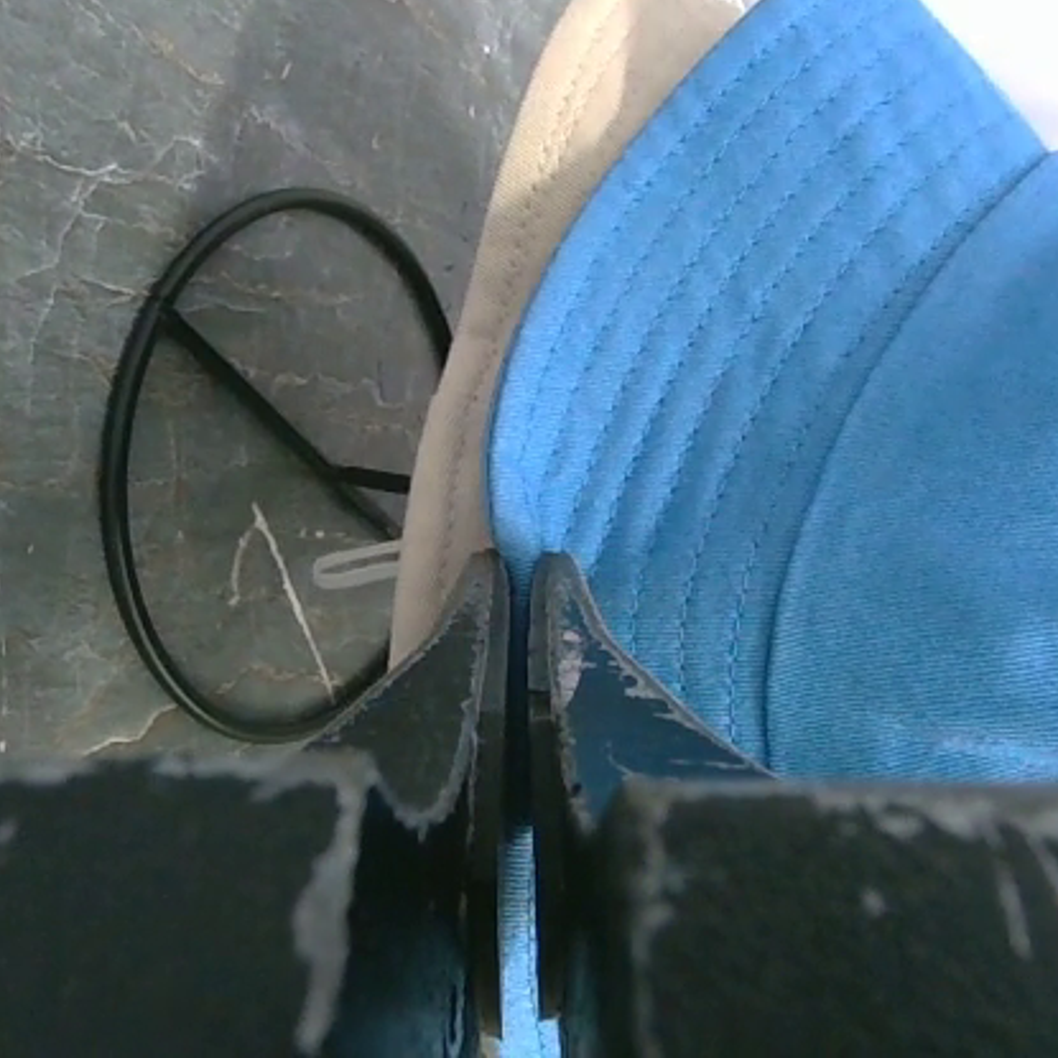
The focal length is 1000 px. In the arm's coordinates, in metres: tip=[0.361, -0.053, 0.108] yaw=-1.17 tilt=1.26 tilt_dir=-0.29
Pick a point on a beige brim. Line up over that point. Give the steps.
Beige brim: at (636, 26)
Going straight down, the gripper lands at: (57, 531)
Offset right in the image ≈ 0.033 m
Offset up in the image ≈ 0.089 m
Image right, in the arm's axes = (cos(yaw), sin(yaw)) = (cos(-1.17), sin(-1.17)) = (0.390, -0.921)
Image up, in the arm's axes = (-sin(yaw), cos(yaw)) = (0.921, 0.390)
Move = offset right × image right + offset up × image up = 0.033 × (0.390, -0.921) + 0.089 × (0.921, 0.390) = (0.095, 0.004) m
Goal = tip + move = (0.361, -0.053) + (0.095, 0.004) = (0.456, -0.049) m
Length of the move = √(0.095² + 0.004²) = 0.095 m
Lined up to begin with (within 0.02 m)? 0.095 ≥ 0.02, so no
